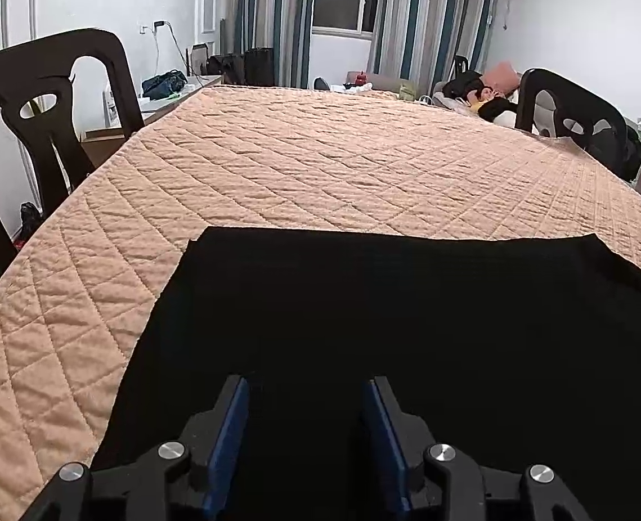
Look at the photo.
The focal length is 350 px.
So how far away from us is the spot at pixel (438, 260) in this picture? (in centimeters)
Close to 20.0 cm.

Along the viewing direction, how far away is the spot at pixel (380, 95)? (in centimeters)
It's about 167.3 cm away.

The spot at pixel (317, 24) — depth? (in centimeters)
About 356.3 cm.

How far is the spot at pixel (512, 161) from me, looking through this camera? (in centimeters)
It's roughly 43.3 cm from the lens.

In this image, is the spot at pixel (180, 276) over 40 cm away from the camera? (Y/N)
N

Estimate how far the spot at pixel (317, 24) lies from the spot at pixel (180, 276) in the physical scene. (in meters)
approx 4.487 m

